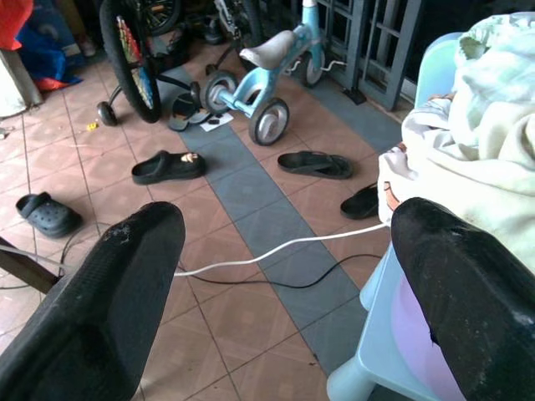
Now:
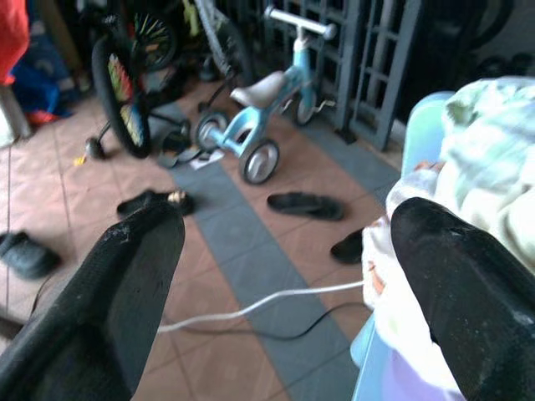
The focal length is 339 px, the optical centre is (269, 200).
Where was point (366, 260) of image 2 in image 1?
[382, 182]
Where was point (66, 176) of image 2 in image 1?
[80, 141]
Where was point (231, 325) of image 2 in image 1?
[246, 276]
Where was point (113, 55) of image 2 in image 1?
[119, 17]
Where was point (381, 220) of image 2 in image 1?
[395, 148]
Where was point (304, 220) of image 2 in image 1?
[315, 178]
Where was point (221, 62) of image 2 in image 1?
[228, 22]
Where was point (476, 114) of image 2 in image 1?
[489, 47]
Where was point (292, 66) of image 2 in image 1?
[301, 24]
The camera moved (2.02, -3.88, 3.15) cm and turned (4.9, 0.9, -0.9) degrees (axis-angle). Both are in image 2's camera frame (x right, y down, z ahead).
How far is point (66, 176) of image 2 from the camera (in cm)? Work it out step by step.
Match in image 1: (80, 141)
Lens distortion: small
Without the rotation = (80, 141) rotated by (-4.9, -0.9, 0.9) degrees = (76, 167)
Parallax in x = 76 - 66 = 10 px
Pixels from centre = 76 - 269 = -193 px
Depth = (focal length × move right - pixels from centre × move ahead) / parallax = (339 × 2.02 - (-193) × 3.15) / 10 = (684.78 - (-607.95)) / 10 = 1292.73 / 10 = 129.3 cm
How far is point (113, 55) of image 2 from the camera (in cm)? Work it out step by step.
Match in image 1: (119, 17)
Lens distortion: small
Without the rotation = (119, 17) rotated by (-4.9, -0.9, 0.9) degrees = (122, 50)
Parallax in x = 122 - 113 = 9 px, too small to triangulate
Depth ≈ 116.9 cm
